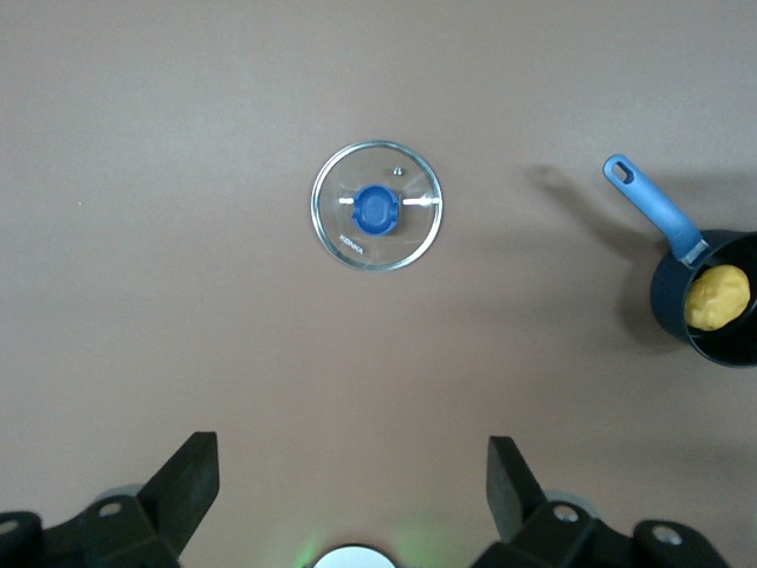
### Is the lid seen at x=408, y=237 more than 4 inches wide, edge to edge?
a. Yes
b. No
a.

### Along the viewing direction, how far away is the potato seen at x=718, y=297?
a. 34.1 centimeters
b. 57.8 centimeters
b.

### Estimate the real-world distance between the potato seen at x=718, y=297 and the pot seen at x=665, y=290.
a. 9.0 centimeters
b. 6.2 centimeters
b.

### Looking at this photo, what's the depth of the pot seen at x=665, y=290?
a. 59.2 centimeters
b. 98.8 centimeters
a.

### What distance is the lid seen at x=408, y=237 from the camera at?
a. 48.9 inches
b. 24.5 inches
b.

